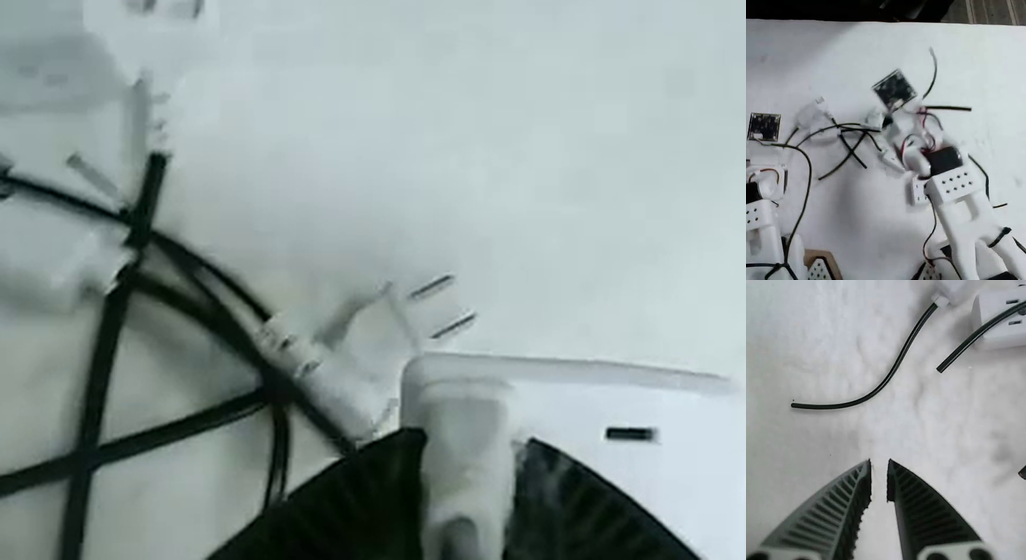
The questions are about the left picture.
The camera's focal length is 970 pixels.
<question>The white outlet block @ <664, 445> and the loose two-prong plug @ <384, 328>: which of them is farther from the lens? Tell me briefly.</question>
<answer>The loose two-prong plug, I'd say.</answer>
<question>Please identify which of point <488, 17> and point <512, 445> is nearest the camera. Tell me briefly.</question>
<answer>I'd say point <512, 445>.</answer>
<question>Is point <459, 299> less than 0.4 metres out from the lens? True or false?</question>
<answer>true</answer>
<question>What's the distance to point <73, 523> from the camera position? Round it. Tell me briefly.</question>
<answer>Its depth is about 0.23 metres.</answer>
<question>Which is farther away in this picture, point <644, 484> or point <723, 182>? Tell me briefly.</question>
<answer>Point <723, 182>, I'd say.</answer>
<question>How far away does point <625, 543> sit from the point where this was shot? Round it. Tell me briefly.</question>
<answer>Roughly 0.11 metres.</answer>
